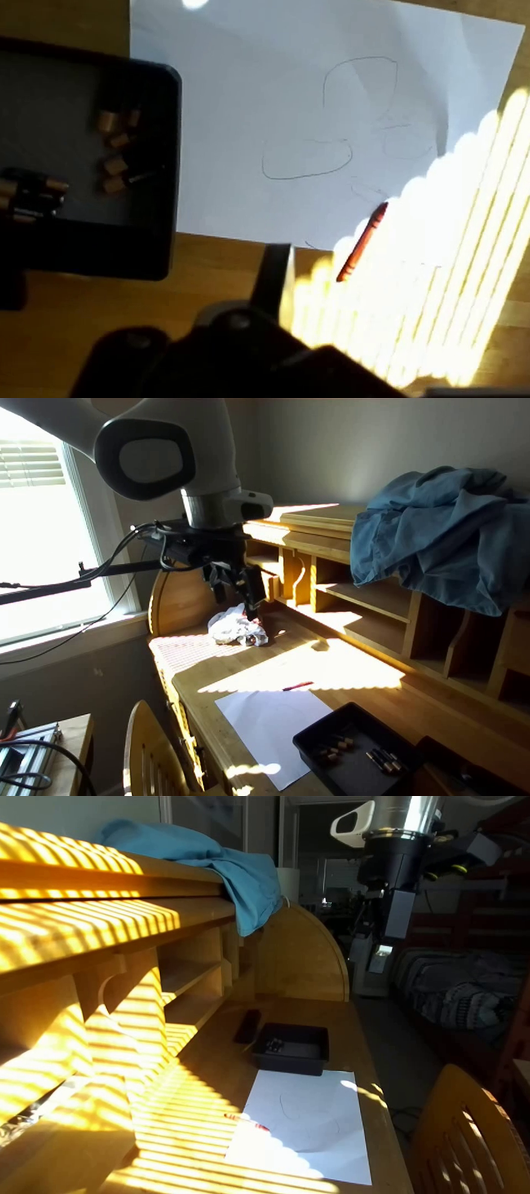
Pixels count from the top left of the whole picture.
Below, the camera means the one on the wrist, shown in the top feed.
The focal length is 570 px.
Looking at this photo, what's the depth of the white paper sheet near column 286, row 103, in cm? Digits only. 42.7
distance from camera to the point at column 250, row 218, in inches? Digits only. 18.9
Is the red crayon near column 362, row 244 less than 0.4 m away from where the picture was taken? No.
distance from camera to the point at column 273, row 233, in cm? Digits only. 48.7
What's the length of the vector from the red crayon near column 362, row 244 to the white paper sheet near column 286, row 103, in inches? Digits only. 5.5
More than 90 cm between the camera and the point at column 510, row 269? No.
